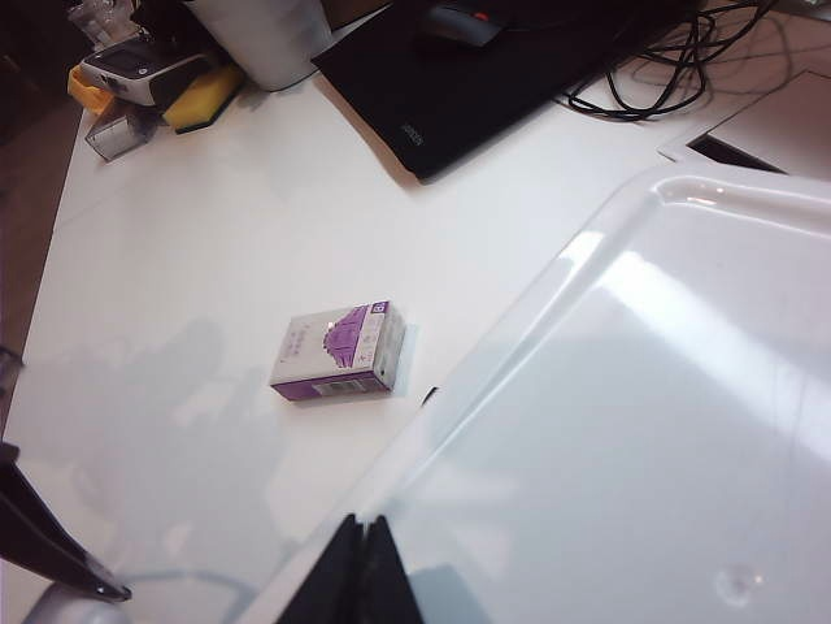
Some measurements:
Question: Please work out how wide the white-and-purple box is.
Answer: 54 mm

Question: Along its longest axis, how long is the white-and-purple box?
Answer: 78 mm

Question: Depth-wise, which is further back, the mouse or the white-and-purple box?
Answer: the mouse

